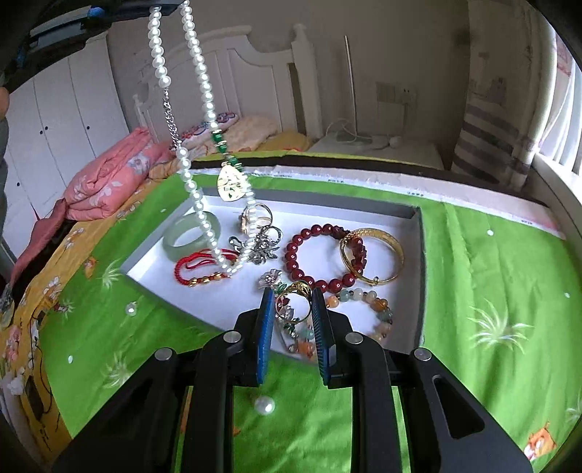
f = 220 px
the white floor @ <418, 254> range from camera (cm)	17
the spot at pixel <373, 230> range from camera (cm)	21
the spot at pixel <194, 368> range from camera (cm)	7
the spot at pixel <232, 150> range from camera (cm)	82
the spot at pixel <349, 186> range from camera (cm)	30
